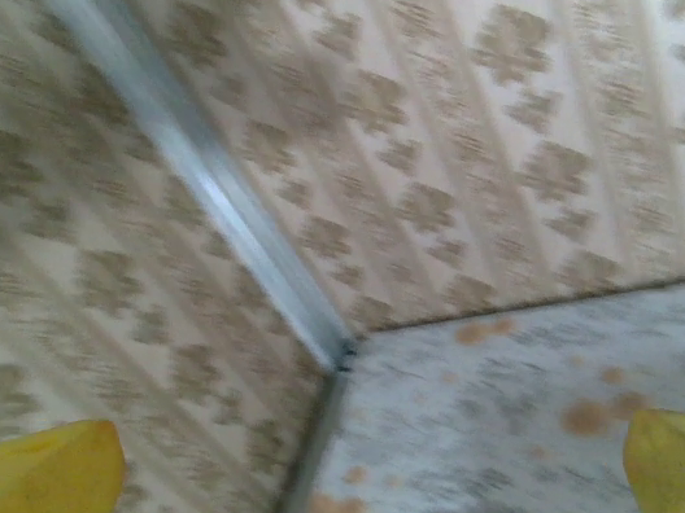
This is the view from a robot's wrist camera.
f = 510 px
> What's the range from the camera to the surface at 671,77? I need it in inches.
16.3 in or so.
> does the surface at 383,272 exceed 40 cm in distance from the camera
Yep
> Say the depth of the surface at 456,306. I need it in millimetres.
The surface at 456,306 sits about 649 mm away.
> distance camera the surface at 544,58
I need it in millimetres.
437 mm.
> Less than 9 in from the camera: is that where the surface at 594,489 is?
Nope
